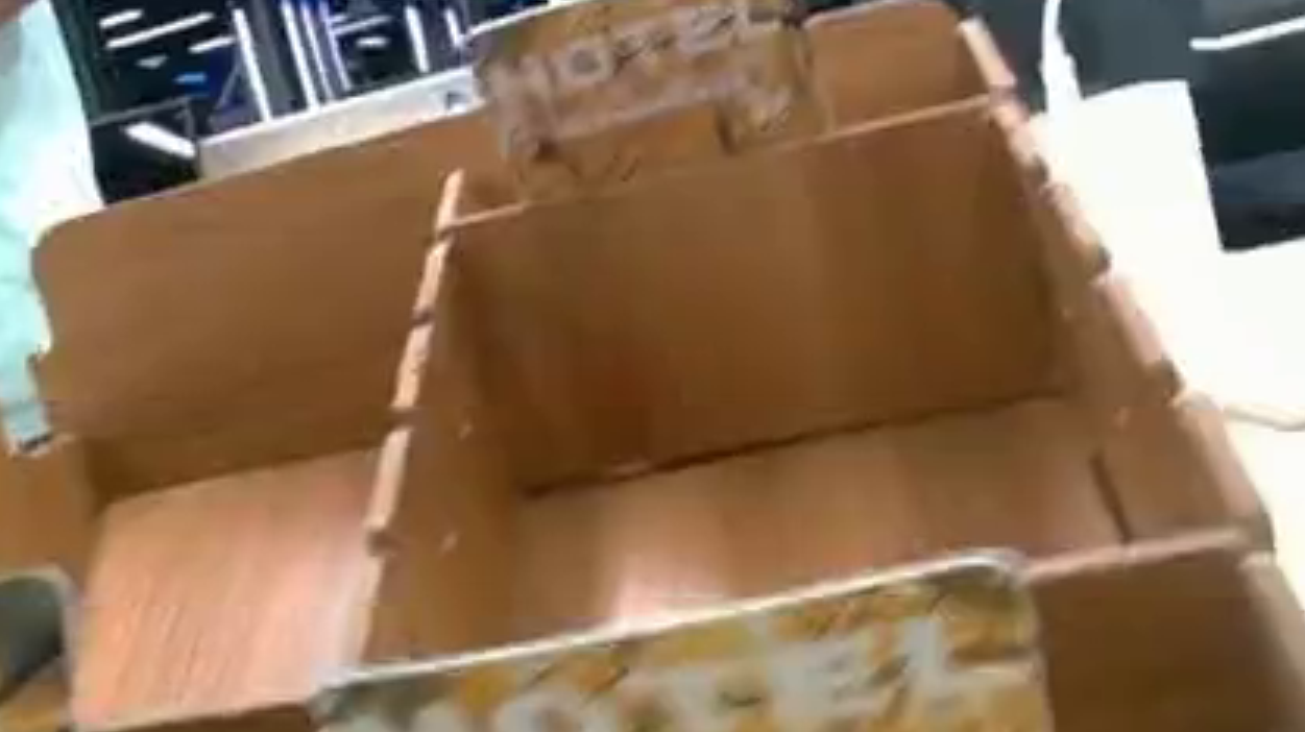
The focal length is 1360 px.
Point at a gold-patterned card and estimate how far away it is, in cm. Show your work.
Location: (649, 76)
Edges: (490, 112), (802, 34)
Size in pixels = sqrt((802 - 490)^2 + (112 - 34)^2) = 322 px
True size: about 5.1 cm
Distance from the camera = focal length * true size / size in pixels = 1360 * 5.1 / 322 = 21.5 cm
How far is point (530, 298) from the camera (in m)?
0.233
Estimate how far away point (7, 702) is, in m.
0.162
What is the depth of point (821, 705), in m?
0.101
